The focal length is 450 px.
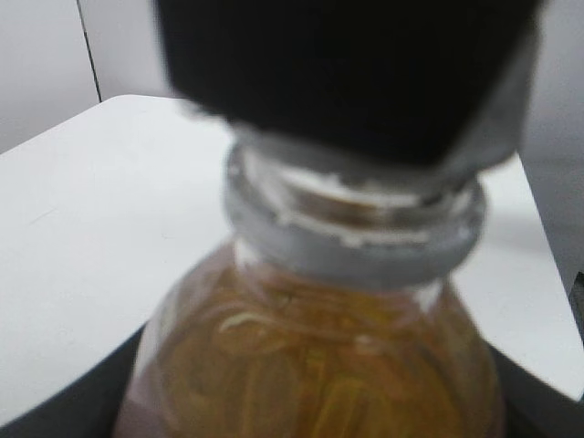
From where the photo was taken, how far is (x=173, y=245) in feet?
1.144

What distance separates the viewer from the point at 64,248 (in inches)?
13.59

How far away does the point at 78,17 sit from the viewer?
0.677 metres

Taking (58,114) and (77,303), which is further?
(58,114)

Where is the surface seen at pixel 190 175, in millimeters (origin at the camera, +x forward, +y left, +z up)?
(452, 103, 29)

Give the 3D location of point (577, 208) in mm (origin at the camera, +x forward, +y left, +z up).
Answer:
(615, -387, -6)

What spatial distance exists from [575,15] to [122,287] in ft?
1.764

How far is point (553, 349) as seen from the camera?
0.252 meters

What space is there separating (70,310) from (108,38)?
0.551 meters

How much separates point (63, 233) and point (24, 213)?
0.054 metres

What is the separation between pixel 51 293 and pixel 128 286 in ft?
0.160

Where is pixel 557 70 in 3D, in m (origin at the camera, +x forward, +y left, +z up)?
(0.532, -0.311, 0.157)

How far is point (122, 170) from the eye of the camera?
462 millimetres

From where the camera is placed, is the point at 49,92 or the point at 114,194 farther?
the point at 49,92

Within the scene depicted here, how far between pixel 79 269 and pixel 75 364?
9.1cm

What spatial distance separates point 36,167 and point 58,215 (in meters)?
0.117

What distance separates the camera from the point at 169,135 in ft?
1.784

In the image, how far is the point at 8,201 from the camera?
40.7cm

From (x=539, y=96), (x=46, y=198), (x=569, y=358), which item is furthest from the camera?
(x=539, y=96)

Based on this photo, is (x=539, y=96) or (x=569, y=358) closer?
(x=569, y=358)

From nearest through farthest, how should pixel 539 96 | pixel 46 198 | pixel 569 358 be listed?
pixel 569 358 < pixel 46 198 < pixel 539 96

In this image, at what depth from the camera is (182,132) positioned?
0.552m

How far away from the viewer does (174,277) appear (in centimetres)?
31.4
